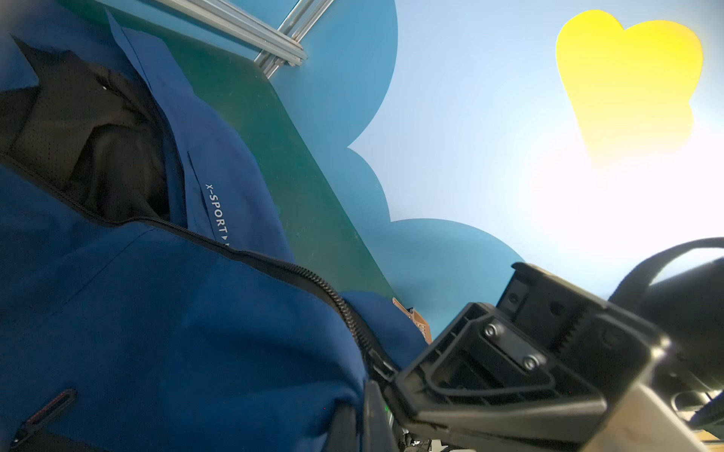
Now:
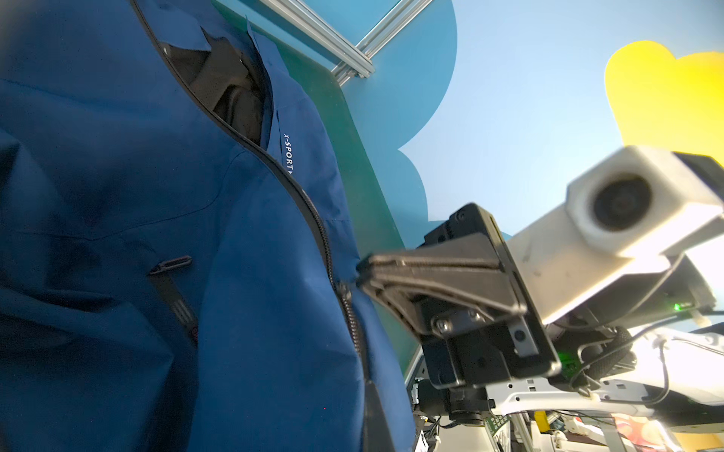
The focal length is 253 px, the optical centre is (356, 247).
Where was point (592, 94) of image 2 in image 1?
[544, 73]
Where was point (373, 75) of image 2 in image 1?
[306, 62]
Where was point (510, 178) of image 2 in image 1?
[470, 168]
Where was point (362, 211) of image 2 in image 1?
[318, 232]
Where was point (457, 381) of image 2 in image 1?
moved
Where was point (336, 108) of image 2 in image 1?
[267, 109]
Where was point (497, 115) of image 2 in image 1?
[450, 101]
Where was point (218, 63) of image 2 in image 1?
[62, 105]
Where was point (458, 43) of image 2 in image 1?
[399, 19]
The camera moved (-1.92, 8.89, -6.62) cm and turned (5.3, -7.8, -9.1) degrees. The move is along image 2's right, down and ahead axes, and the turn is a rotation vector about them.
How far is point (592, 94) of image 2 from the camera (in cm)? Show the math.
In image 1: (544, 73)
Lens distortion: small, but non-square pixels can throw off triangulation
Depth by eye ≈ 50.5 cm
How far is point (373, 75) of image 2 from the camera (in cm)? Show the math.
In image 1: (306, 62)
Lens distortion: small, but non-square pixels can throw off triangulation
Depth by eye ≈ 68.7 cm
